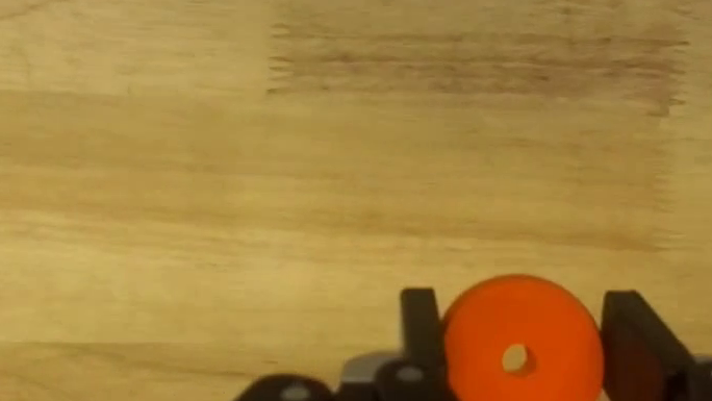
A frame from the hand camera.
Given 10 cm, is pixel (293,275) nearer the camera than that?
nope
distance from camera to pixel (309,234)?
approx. 24.0 cm
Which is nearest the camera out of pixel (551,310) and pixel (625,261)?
pixel (551,310)
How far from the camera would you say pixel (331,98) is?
approx. 24.0 cm
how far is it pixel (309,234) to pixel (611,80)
approx. 10.9 cm
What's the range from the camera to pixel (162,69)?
approx. 23.6 cm
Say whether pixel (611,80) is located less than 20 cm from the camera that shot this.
nope
